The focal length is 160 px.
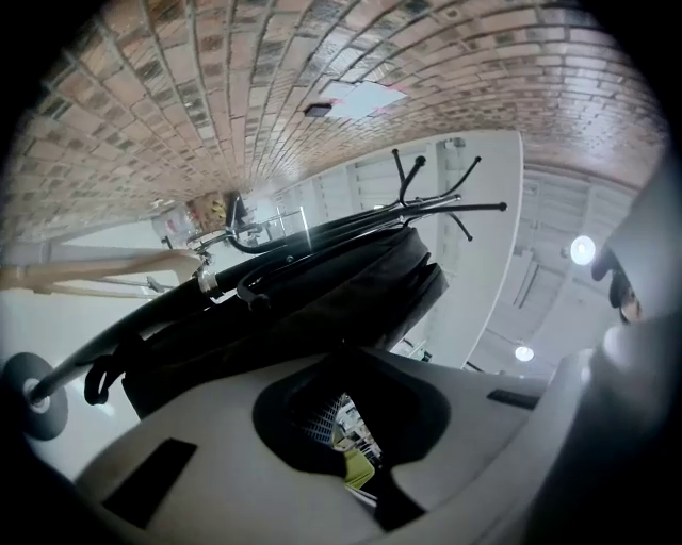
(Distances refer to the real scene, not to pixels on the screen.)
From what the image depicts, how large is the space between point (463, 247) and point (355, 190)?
1899mm

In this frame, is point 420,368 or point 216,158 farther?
point 216,158

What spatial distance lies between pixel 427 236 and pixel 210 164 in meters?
2.212

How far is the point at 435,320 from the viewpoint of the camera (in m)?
2.032

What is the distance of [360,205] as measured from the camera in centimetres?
263.1

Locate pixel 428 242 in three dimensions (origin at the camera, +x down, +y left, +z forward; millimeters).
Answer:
(-337, -1041, 1788)

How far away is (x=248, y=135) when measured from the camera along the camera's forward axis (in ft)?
1.962

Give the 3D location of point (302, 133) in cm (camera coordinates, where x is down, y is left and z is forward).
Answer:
(-75.3, 22.2, 71.3)

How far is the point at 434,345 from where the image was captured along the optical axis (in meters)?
2.139

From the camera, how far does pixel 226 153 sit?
2.453 ft

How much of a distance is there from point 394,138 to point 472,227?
1.146 m

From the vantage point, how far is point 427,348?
226.9 centimetres

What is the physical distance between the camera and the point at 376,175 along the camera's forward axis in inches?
84.17

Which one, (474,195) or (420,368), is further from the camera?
(474,195)

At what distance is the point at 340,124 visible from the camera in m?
0.639

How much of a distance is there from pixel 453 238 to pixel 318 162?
171.1 cm

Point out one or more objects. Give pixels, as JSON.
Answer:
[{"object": "bag", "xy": [310, 309]}]

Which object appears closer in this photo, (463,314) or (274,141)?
(274,141)
